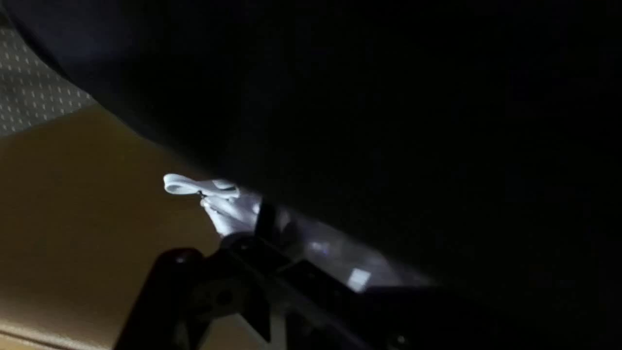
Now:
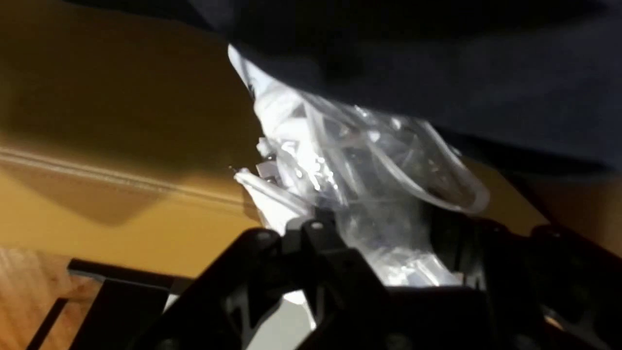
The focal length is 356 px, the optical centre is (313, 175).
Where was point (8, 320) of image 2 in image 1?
out of view
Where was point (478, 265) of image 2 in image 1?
on the gripper
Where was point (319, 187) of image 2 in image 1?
moved
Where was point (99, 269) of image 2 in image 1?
out of view
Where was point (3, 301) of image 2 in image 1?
out of view
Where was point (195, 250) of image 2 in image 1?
out of view
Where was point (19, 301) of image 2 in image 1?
out of view
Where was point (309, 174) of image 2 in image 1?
moved
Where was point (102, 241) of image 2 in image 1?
out of view
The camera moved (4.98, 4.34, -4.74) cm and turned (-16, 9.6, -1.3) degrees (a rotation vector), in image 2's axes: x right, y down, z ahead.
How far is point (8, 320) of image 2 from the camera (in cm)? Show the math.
In image 1: out of view, so can't triangulate
Depth ≈ 181.7 cm
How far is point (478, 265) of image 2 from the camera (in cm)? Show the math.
In image 1: it moves with the camera, so can't triangulate
Depth ≈ 10.1 cm
